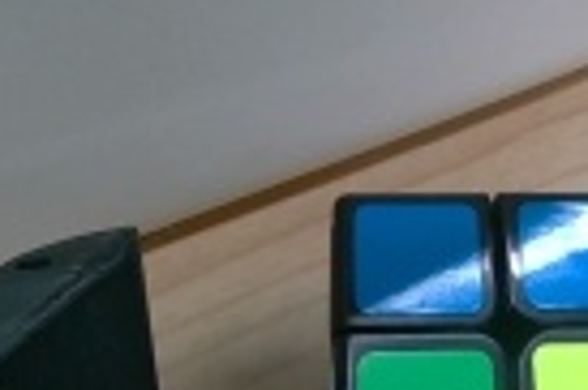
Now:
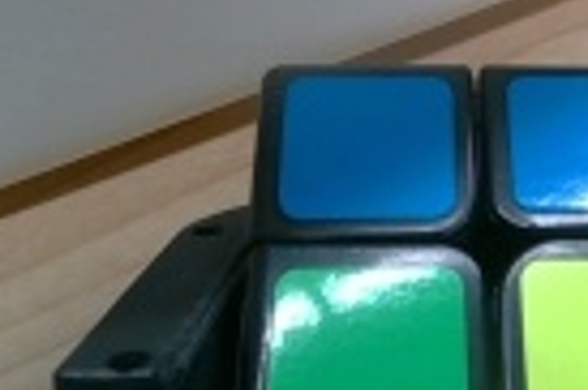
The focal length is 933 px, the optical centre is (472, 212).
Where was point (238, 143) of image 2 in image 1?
[272, 216]
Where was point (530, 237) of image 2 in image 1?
[537, 326]
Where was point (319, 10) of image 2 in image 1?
[350, 115]
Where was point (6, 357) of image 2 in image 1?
out of view
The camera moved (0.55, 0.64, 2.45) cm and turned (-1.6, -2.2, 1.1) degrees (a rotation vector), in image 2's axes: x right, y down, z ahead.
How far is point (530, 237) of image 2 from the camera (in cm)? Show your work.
Match in image 1: (537, 326)
Lens distortion: small
With the camera's turn undone = (537, 326) rotated by (1.6, 2.2, -1.1) degrees = (575, 298)
Disparity in y = 298 - 237 = 61 px
Pixels from centre = 298 - 212 = 86 px
Depth = (focal length * move down - pixels from centre * move ahead) / disparity = (933 * 0.64 - 86 * 2.45) / 61 = (597.12 - 210.7) / 61 = 386.42 / 61 = 6.3 cm
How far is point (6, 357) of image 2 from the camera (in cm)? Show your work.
Match in image 1: out of view, so can't triangulate
Estimated depth: about 12.3 cm
